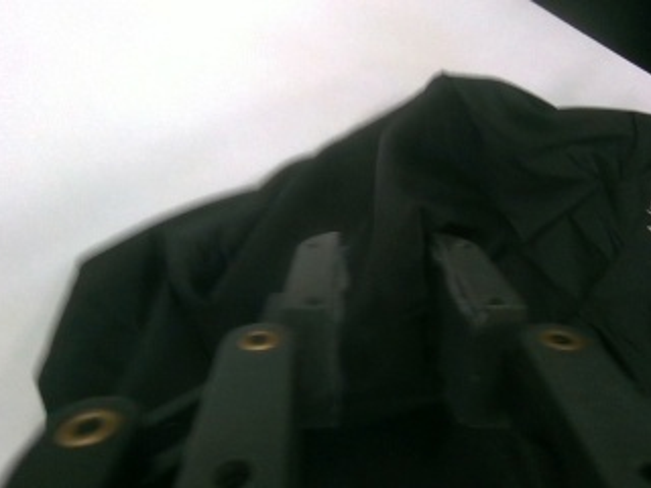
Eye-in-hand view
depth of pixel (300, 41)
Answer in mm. approx. 288 mm
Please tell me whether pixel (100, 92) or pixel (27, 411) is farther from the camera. pixel (100, 92)
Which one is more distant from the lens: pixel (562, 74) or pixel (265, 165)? pixel (562, 74)
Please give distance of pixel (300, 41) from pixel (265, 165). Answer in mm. approx. 120 mm
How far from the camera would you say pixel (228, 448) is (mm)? approx. 52 mm
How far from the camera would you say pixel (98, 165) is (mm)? approx. 189 mm
